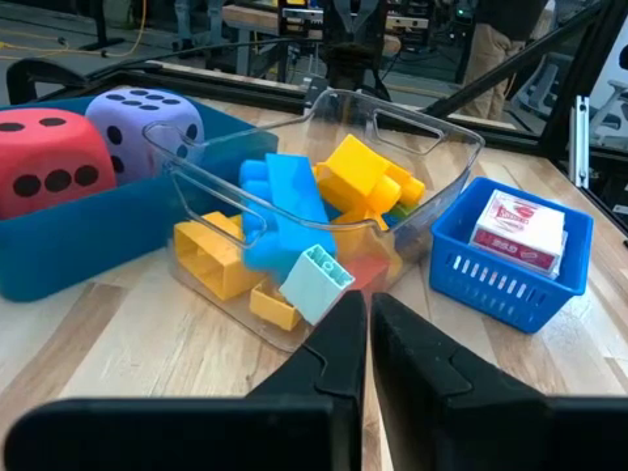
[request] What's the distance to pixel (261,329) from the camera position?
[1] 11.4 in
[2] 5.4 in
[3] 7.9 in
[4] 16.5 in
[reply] 1
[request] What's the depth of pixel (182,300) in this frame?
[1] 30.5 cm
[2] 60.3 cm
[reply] 1
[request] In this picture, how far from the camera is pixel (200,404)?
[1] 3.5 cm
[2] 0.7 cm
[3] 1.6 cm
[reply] 1
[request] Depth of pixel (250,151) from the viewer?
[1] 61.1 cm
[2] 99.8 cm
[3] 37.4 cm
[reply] 3
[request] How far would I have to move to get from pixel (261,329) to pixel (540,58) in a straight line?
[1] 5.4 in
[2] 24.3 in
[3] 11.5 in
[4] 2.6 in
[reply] 2
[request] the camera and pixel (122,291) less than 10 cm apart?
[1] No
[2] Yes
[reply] 1
